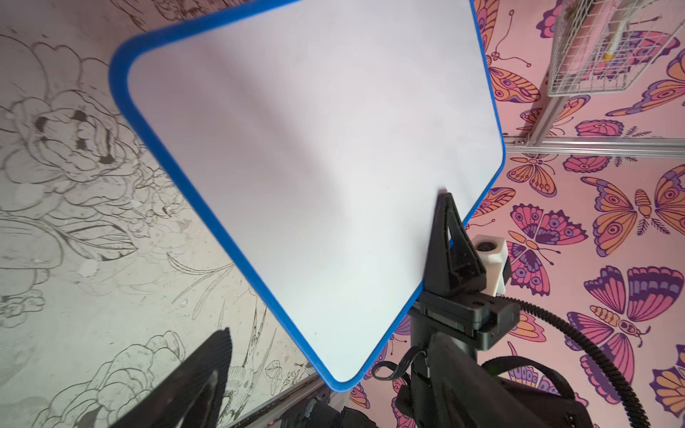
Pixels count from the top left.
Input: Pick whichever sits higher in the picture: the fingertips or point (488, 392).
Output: the fingertips
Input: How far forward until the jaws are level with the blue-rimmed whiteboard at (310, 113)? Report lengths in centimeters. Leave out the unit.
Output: 7.4
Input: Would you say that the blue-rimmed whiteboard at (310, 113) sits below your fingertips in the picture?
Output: no
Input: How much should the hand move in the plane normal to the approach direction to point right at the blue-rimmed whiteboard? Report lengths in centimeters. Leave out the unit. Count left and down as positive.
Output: 1.1, -7.3
